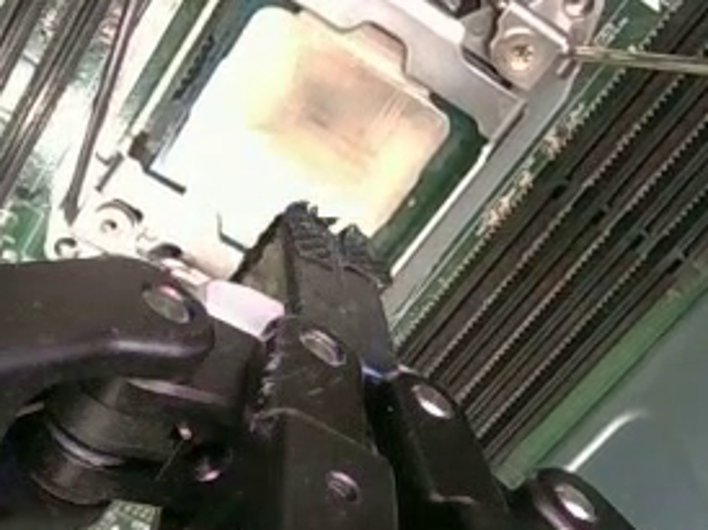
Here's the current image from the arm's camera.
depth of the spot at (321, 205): 200mm
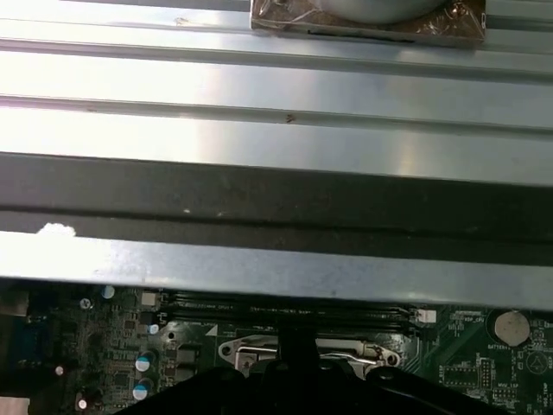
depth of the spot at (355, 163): 230mm
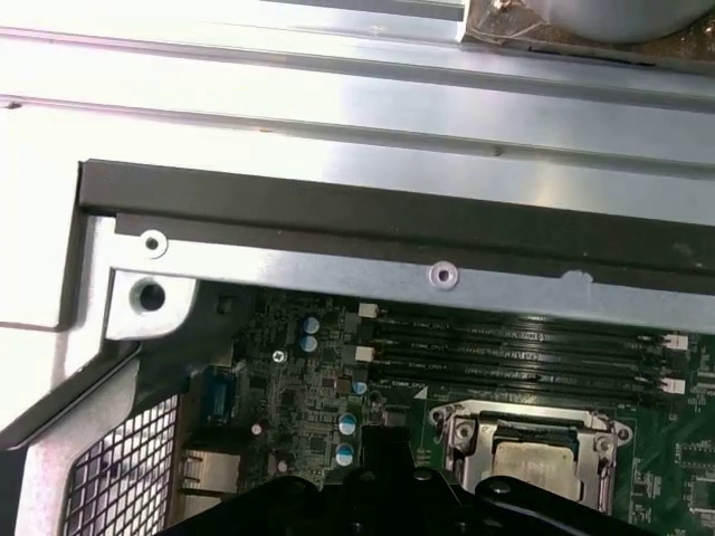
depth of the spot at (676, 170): 255mm
